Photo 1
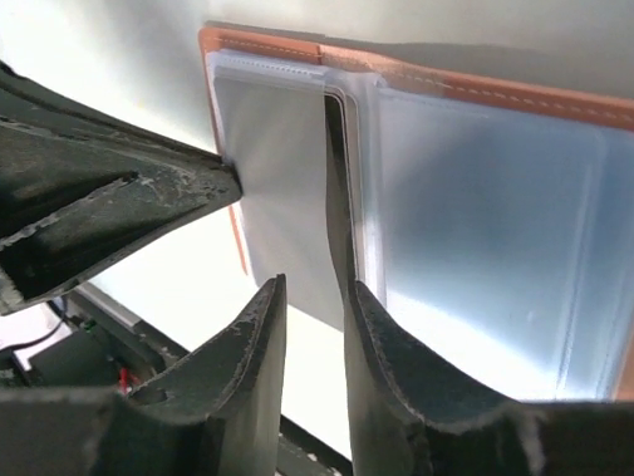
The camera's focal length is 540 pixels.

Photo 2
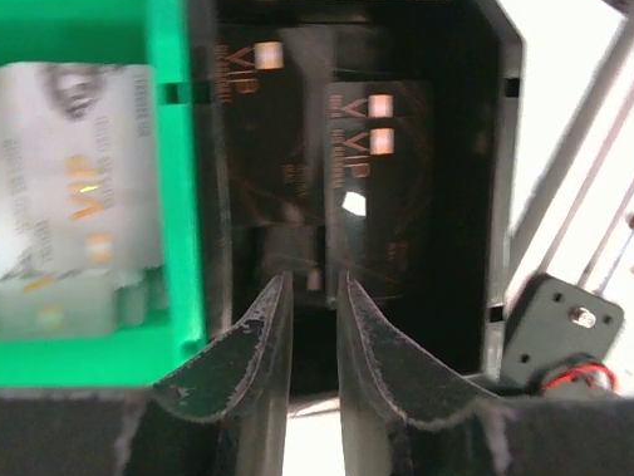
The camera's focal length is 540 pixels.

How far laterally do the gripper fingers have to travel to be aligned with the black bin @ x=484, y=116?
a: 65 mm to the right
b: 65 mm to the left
a
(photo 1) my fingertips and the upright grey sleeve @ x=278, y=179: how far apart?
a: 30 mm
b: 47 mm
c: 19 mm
b
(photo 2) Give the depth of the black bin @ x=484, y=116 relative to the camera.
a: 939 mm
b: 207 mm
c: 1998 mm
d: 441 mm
b
